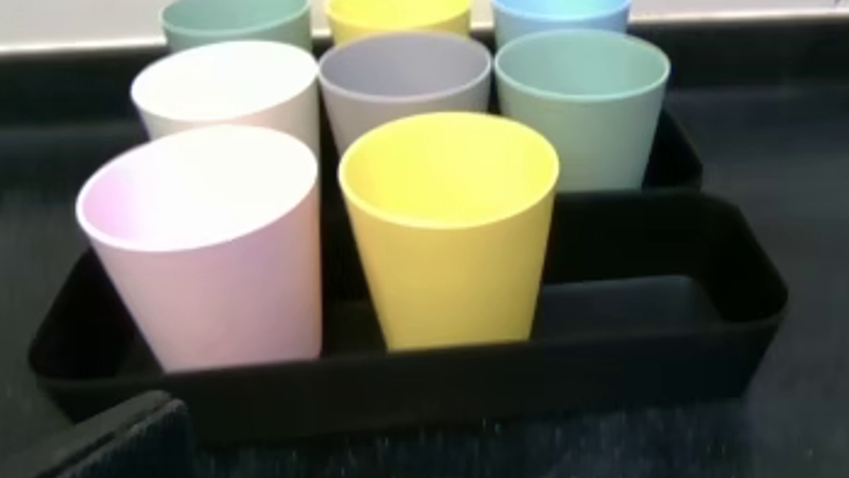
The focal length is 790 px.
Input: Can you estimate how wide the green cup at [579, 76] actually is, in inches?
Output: Somewhere near 2.6 inches.
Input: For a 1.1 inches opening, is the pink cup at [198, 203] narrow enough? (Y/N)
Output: N
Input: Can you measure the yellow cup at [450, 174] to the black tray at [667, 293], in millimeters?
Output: roughly 113 millimeters
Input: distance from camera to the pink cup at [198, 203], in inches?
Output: 11.4 inches.
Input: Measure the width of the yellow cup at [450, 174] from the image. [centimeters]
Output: Just about 6.3 centimeters.
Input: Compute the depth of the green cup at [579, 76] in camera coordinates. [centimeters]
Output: Roughly 37.5 centimeters from the viewpoint.
